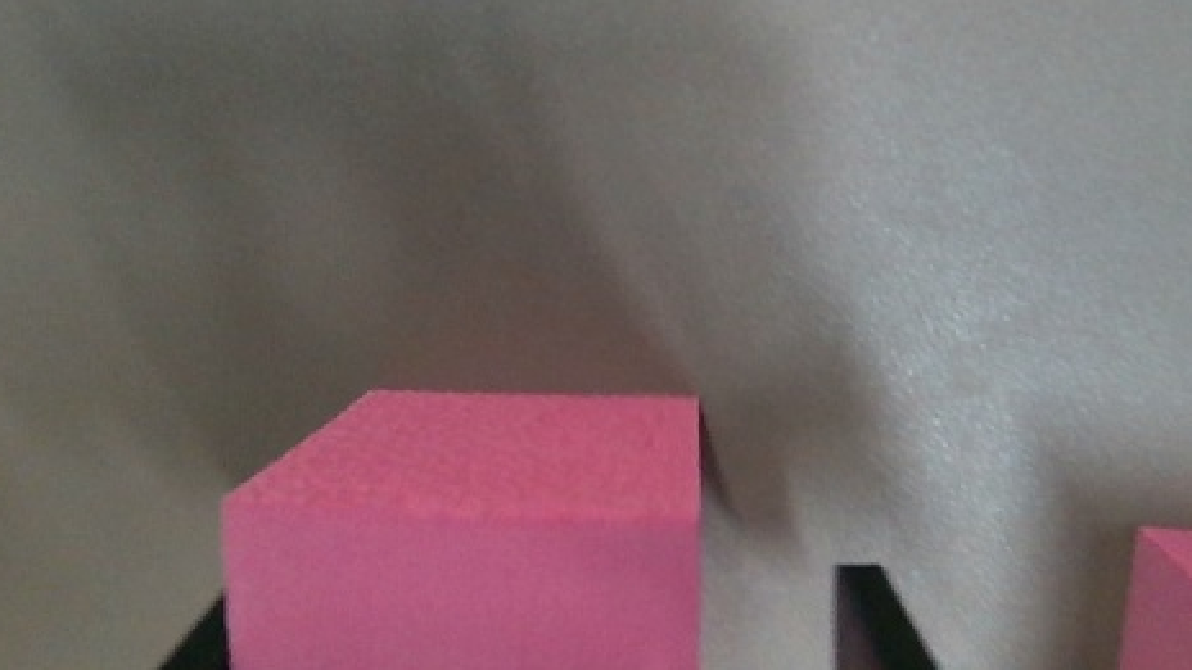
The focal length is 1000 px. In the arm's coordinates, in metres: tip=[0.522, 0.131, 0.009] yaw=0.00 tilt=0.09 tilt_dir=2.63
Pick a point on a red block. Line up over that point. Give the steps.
Red block: at (466, 622)
Spot straight below the gripper: (564, 586)
Offset right in the picture: about -0.005 m
Offset up in the picture: about 0.016 m, after correcting for the viewing angle (in raw pixels, the point is below the landing spot)
Picture right, in the arm's axes = (cos(yaw), sin(yaw)) = (cos(0.00), sin(0.00)) = (1.000, 0.000)
Picture up, in the arm's axes = (-sin(yaw), cos(yaw)) = (0.000, 1.000)
Move = offset right * picture right + offset up * picture up = -0.005 * (1.000, 0.000) + 0.016 * (0.000, 1.000) = (-0.005, 0.016) m
Target = tip + move = (0.522, 0.131) + (-0.005, 0.016) = (0.517, 0.147) m
Distance to move = sqrt((-0.005)^2 + 0.016^2) = 0.017 m
Lined up already (within 0.02 m)? 0.017 < 0.02, so yes
